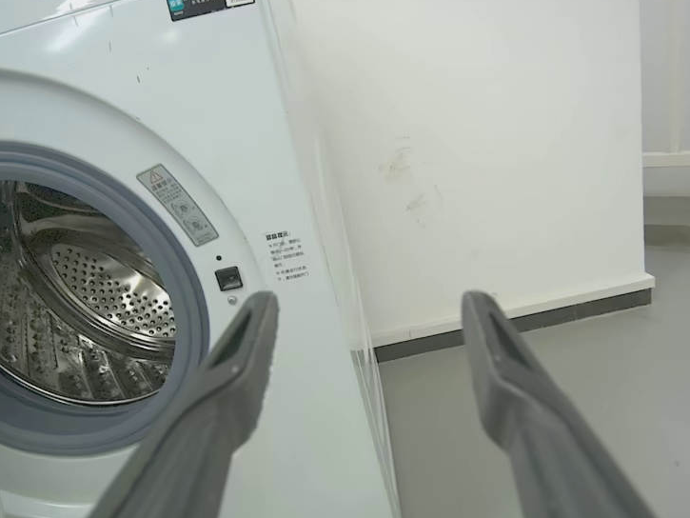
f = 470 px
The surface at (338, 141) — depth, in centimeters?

99.0cm

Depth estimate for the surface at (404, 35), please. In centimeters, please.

93.3cm

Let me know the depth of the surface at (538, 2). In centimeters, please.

92.0cm

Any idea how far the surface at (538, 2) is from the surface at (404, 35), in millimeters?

271mm

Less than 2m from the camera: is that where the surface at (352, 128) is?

Yes

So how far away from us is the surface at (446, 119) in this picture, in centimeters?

98.6cm

